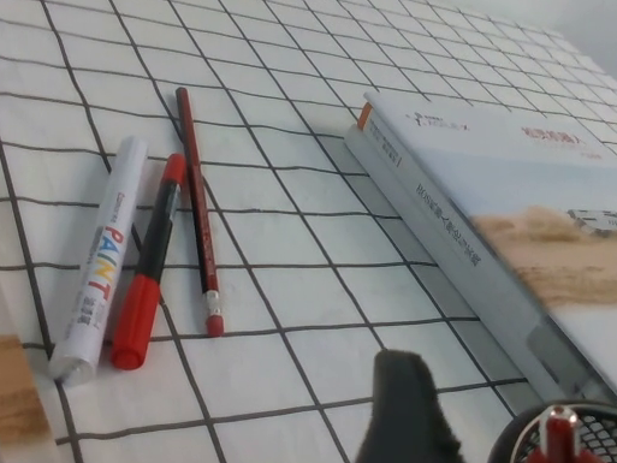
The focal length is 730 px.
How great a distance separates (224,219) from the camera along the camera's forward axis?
1.149 feet

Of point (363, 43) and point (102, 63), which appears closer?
point (102, 63)

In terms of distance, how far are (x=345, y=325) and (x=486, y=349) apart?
0.248ft

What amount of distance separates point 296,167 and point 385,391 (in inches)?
12.78

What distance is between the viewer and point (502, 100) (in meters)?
0.65

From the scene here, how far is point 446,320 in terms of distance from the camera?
1.174ft

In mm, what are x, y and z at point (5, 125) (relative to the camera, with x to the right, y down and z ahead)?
(-140, -49, 338)

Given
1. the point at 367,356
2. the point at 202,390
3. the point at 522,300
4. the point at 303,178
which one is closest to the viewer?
the point at 202,390

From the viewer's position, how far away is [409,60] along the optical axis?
63.5cm

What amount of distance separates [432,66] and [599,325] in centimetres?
35.9

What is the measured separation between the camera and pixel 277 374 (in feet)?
0.93

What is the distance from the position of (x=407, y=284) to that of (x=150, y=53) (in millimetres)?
218

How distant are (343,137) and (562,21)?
1.884 feet

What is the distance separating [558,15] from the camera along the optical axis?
914mm

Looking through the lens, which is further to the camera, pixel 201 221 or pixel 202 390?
pixel 201 221

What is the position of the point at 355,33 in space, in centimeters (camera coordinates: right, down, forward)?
(4.0, -17.0, 63.4)

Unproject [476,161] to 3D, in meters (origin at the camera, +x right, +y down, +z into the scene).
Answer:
(0.099, -0.041, 0.434)

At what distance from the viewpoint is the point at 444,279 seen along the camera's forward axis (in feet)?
1.27

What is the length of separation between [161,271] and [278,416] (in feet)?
0.25

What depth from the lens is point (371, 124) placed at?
44.6 centimetres

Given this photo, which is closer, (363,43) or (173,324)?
(173,324)

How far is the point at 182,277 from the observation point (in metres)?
0.31

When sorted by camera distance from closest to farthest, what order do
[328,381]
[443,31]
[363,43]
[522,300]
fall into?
[328,381] → [522,300] → [363,43] → [443,31]
